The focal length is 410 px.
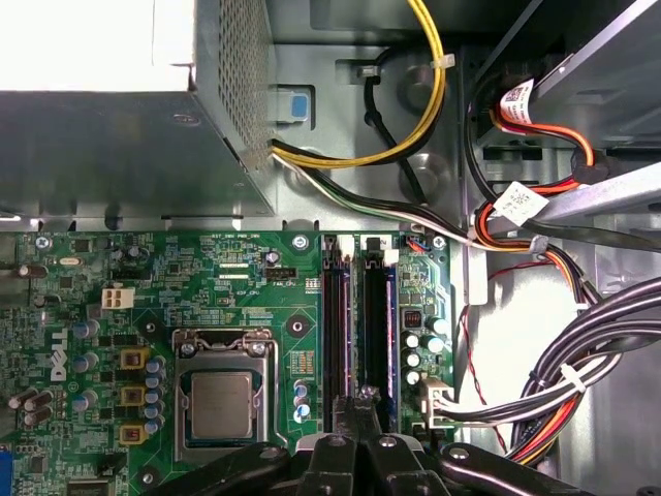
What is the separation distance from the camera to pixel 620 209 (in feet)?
0.39

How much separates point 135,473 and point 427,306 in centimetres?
17.0

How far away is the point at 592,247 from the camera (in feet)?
0.58

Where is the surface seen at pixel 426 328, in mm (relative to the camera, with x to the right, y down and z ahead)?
(50, 38, 210)

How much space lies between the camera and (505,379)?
0.23m

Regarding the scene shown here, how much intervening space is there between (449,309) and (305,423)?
0.10 m

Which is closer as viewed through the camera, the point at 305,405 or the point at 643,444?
the point at 305,405

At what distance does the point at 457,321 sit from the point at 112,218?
0.20 meters

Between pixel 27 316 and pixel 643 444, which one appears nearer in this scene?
pixel 27 316

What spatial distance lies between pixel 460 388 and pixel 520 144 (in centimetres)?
13.7

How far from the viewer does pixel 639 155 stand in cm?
22.8

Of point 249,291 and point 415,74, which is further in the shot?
point 415,74

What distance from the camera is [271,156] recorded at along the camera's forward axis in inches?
7.90

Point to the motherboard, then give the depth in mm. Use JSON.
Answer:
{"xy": [239, 280], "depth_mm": 212}

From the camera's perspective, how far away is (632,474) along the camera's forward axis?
0.23 metres

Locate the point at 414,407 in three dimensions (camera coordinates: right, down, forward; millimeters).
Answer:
(42, 76, 201)

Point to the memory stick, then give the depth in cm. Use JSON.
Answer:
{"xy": [389, 335], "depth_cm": 19.5}

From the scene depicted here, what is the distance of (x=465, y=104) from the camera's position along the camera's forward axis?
22.7 centimetres

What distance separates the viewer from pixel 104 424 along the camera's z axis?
0.672ft
